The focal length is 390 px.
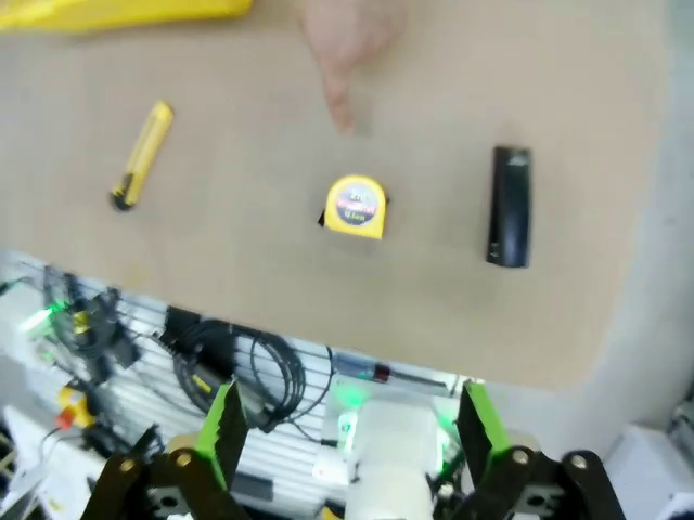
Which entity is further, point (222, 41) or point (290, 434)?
point (290, 434)

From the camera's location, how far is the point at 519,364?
0.423 m

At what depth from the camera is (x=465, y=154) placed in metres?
0.373

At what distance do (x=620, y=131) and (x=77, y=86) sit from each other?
67.7 cm

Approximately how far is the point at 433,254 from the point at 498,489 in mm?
338

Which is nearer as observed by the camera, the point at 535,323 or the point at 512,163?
the point at 512,163

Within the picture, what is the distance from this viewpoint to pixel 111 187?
439 mm

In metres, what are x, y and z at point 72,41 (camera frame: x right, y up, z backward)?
(-0.389, 0.321, -0.391)

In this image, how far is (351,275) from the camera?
1.389ft

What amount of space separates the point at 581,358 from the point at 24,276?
1.051m

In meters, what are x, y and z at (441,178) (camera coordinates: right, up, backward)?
(0.095, 0.091, -0.383)

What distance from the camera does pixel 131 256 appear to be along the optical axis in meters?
0.459

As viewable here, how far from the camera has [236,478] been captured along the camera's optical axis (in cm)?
70.9

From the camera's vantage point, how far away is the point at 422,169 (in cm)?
38.3

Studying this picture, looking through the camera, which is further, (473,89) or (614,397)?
(614,397)

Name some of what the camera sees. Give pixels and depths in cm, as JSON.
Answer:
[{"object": "black stapler", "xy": [510, 207], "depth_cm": 33.8}, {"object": "yellow-and-black utility knife", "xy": [142, 155], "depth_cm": 41.1}, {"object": "small yellow tape measure", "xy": [355, 207], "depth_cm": 38.0}]

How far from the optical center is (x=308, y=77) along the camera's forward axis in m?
0.373

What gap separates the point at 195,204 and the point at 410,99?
0.862 ft
